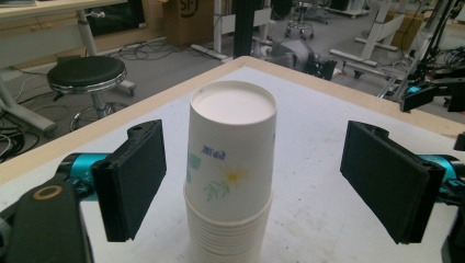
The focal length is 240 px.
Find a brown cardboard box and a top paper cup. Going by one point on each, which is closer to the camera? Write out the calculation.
Brown cardboard box: pixel (188, 13), depth ≈ 234.3 cm
Top paper cup: pixel (233, 105), depth ≈ 14.3 cm
Compare the depths: 14.3 < 234.3
Closer: top paper cup
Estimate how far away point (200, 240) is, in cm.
19.5
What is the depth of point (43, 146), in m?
0.367
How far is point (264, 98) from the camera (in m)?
0.152
